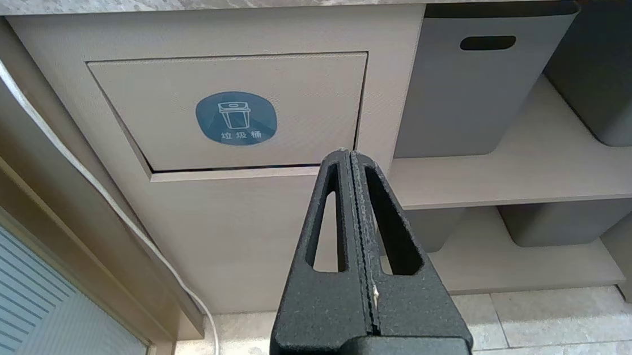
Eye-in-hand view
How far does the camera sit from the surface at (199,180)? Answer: I'd estimate 55.0 cm.
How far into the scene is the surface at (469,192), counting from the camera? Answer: About 68.1 cm.
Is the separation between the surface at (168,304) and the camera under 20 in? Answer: No
